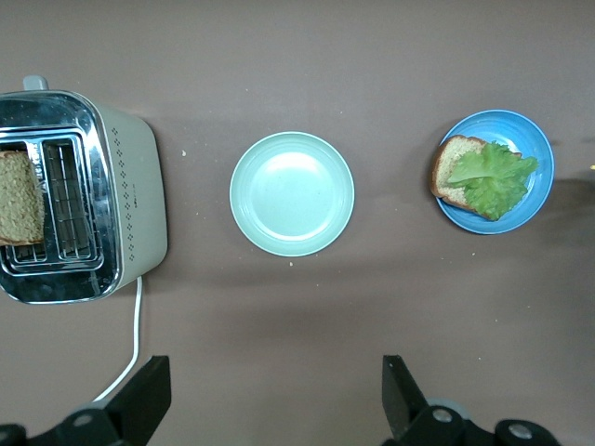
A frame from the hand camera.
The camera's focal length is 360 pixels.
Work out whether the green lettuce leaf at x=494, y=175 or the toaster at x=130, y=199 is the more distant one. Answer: the green lettuce leaf
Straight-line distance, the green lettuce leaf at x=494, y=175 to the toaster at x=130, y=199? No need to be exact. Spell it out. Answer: fifty-two centimetres
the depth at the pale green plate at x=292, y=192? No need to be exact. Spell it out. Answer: fifty-nine centimetres
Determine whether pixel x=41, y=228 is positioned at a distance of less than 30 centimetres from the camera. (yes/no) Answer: no
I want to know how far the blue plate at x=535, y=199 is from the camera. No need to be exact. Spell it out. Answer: fifty-eight centimetres
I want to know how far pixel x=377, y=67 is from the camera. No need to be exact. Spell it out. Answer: fifty-seven centimetres
